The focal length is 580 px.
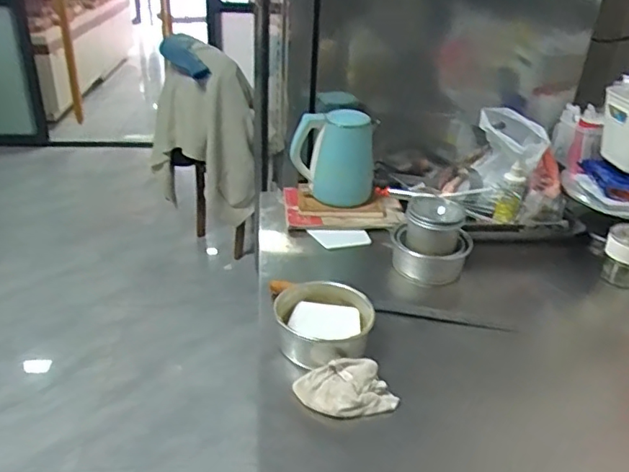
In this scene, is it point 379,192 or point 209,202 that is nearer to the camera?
point 379,192

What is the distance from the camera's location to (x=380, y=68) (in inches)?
69.13

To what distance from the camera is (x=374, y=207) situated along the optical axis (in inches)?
54.41

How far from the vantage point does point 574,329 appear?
1.271m

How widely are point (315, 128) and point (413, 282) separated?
16.87 inches

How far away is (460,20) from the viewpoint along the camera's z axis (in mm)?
1789

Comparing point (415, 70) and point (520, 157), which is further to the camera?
point (415, 70)

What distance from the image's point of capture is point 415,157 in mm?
1694

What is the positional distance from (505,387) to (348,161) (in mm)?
608

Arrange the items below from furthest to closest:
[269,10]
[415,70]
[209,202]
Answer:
[209,202], [415,70], [269,10]

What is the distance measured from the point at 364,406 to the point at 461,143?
902 mm

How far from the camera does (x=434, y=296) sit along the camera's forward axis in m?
1.190

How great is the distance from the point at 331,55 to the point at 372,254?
2.031 feet

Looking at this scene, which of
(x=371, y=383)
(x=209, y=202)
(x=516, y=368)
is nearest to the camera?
(x=371, y=383)

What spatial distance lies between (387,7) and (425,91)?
0.373 metres

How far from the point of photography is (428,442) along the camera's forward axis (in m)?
0.809

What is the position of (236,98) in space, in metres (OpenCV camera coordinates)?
(-0.291, -0.515, 2.158)

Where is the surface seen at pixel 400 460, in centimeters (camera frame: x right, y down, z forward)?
(11.9, 30.8, 78.8)

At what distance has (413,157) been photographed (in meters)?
1.701

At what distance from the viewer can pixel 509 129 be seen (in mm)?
1355

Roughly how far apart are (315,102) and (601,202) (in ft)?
2.211

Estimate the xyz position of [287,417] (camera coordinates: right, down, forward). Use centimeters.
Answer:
(-3.8, 25.8, 81.7)

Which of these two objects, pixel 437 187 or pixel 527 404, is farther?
pixel 437 187
